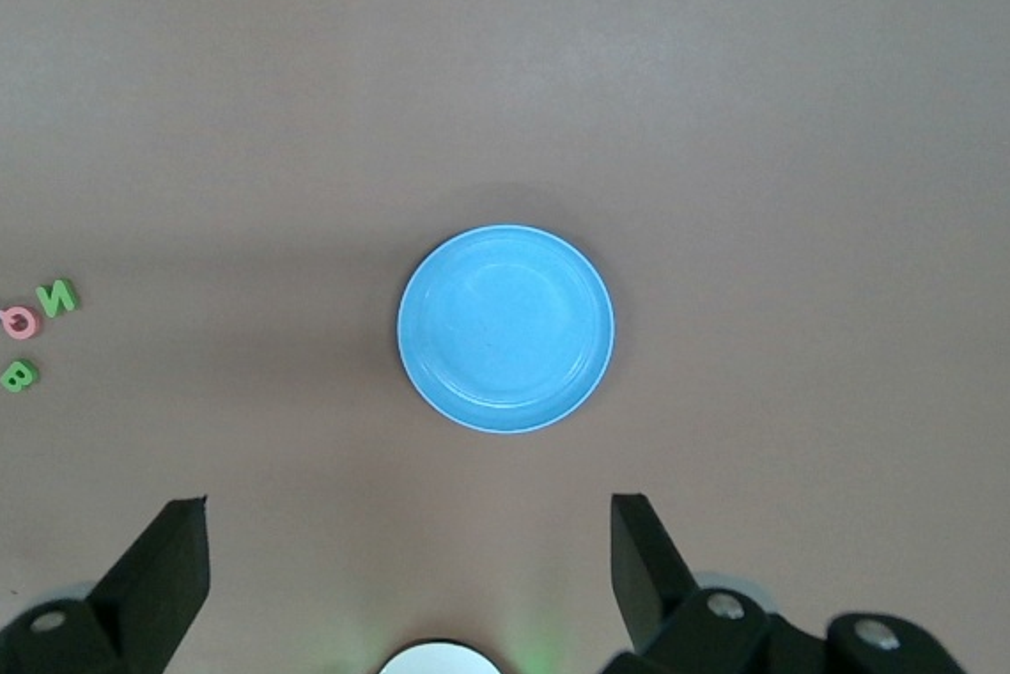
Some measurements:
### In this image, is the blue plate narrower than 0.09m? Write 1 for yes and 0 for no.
0

